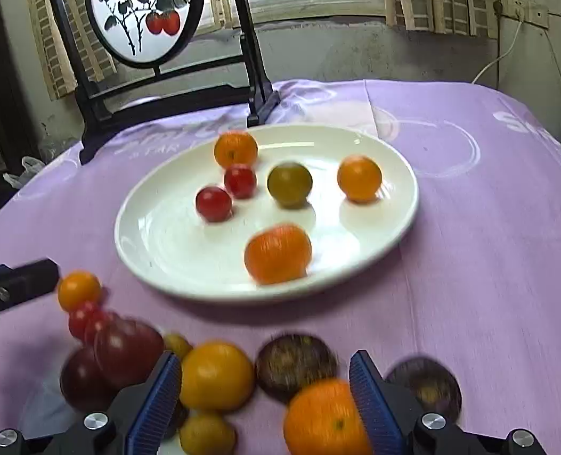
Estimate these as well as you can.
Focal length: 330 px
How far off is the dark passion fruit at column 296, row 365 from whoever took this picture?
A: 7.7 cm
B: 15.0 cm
B
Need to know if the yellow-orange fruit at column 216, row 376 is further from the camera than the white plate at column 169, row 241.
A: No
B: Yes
A
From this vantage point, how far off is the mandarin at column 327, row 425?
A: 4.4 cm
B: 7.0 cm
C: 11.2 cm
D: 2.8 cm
C
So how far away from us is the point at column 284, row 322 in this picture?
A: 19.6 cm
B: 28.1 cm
A
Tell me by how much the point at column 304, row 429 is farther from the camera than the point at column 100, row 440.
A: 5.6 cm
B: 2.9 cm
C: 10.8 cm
A
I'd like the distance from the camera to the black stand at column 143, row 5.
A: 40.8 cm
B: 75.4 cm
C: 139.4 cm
A
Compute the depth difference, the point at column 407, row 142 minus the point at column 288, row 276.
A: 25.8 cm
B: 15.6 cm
B
